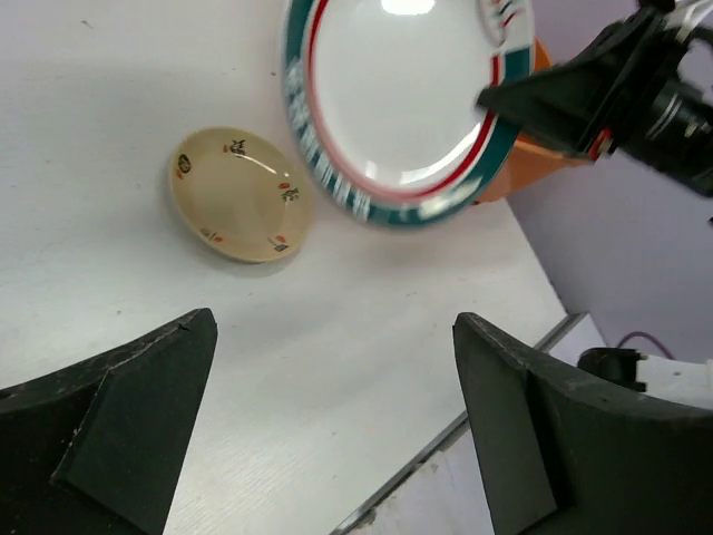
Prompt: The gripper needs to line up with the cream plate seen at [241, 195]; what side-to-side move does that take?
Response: 106 mm left.

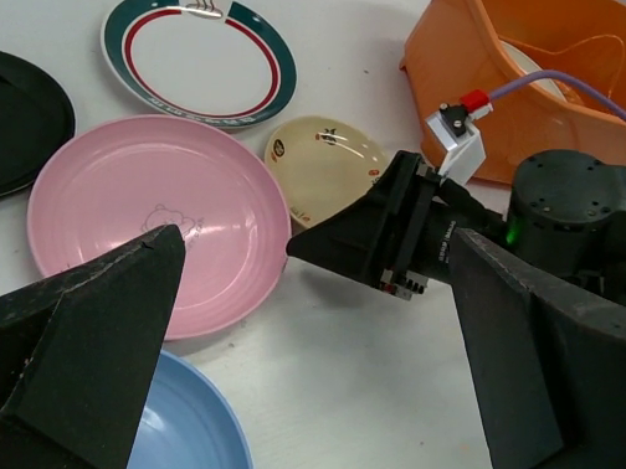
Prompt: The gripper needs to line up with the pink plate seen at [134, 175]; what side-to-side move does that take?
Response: 165 mm left.

